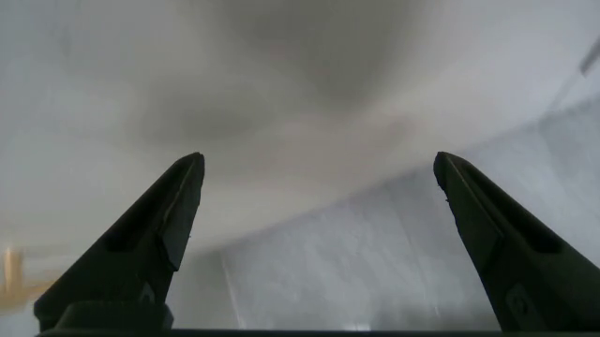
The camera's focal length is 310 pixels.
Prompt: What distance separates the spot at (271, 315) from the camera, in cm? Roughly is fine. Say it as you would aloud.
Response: Eighty-five centimetres.

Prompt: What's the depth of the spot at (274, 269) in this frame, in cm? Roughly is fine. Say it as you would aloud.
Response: Eighty-five centimetres.

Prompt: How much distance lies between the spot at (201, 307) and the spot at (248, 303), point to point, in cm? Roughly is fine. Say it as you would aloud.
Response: Fifteen centimetres.

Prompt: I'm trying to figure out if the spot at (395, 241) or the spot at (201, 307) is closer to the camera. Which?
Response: The spot at (395, 241).

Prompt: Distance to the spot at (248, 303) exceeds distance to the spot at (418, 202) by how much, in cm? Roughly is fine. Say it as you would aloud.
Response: Twenty-six centimetres.

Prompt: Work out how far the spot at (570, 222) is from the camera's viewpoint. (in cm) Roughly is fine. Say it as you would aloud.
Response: Fifty centimetres.

